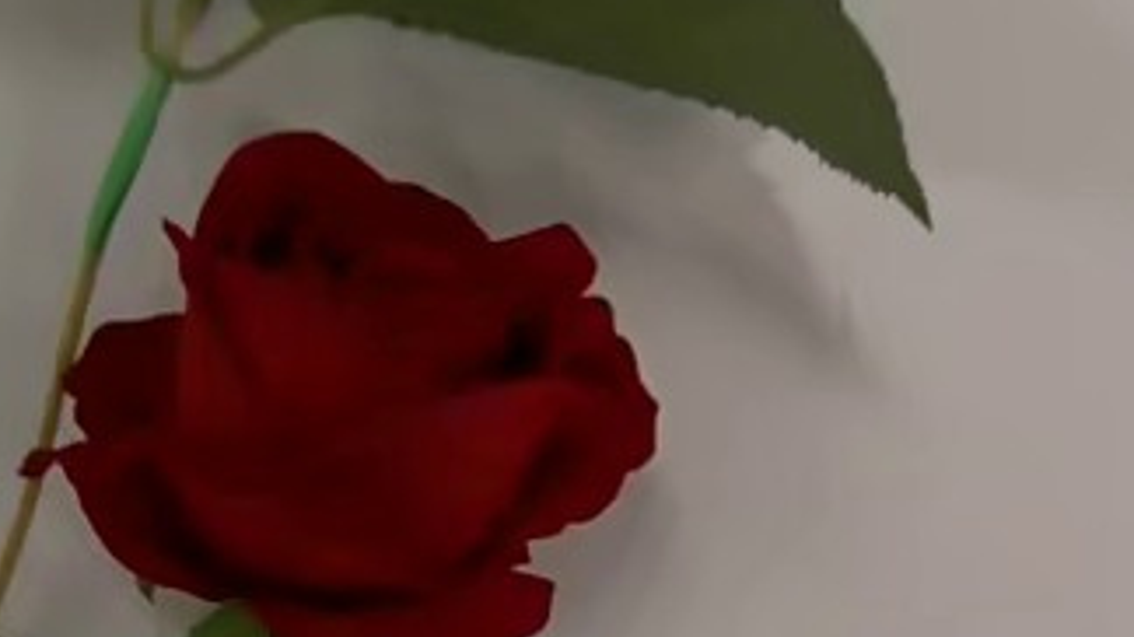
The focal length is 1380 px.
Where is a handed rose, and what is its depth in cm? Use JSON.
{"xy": [348, 411], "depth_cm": 19.3}
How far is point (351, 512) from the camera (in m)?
0.19
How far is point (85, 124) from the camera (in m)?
0.25
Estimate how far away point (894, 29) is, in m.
0.26
